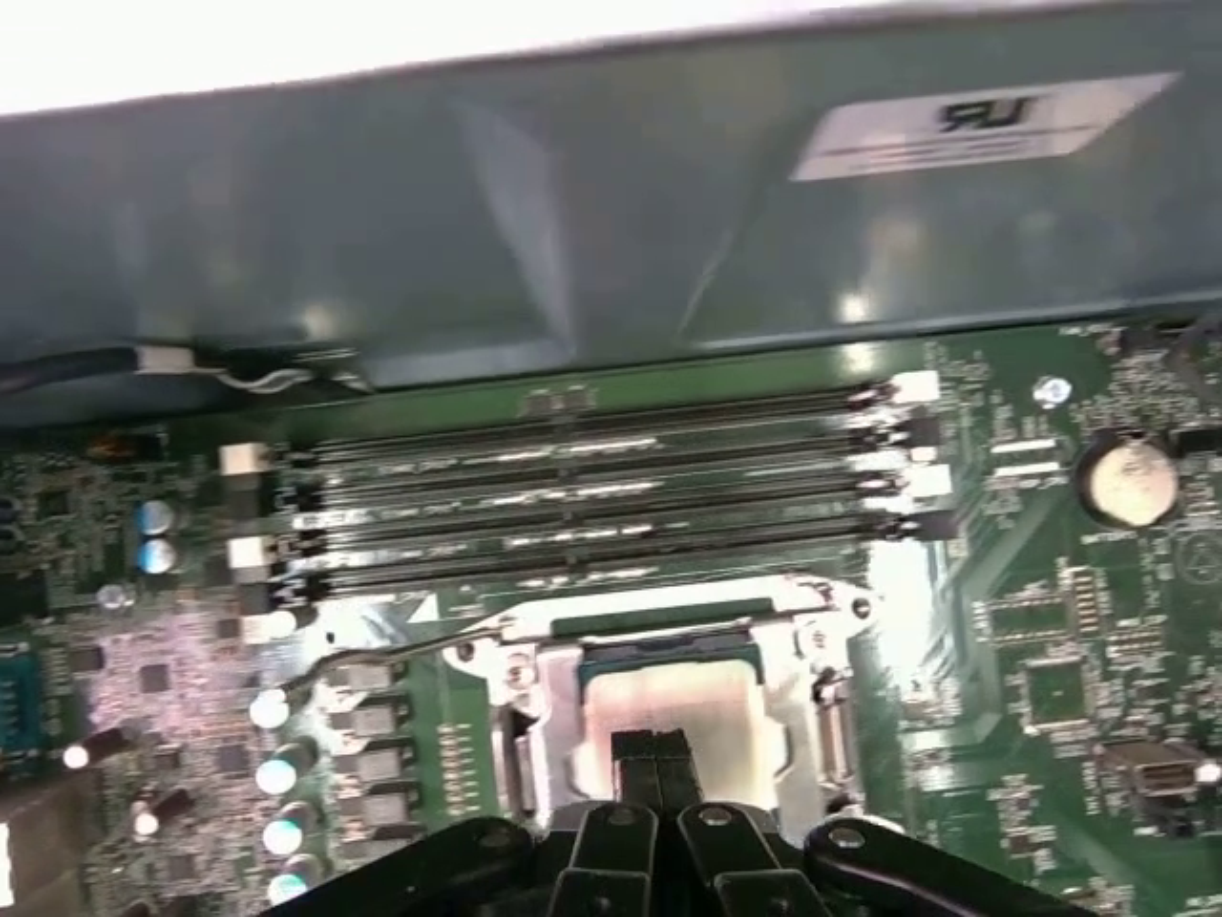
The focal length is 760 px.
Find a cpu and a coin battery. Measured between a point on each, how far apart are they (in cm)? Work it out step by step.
Cpu: at (673, 694), depth ≈ 17.1 cm
Coin battery: at (1127, 480), depth ≈ 17.6 cm
Gap across the image ≈ 11.7 cm
Depth gap = 17.6 - 17.1 = 0.5 cm
Straight-line distance = √(gap across the image² + depth gap²) = √(11.7² + 0.5²) = 11.7 cm
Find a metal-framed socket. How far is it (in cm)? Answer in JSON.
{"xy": [512, 717], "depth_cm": 17.5}
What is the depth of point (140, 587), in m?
0.18
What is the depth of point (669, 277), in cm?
11.6
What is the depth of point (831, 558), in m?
0.18
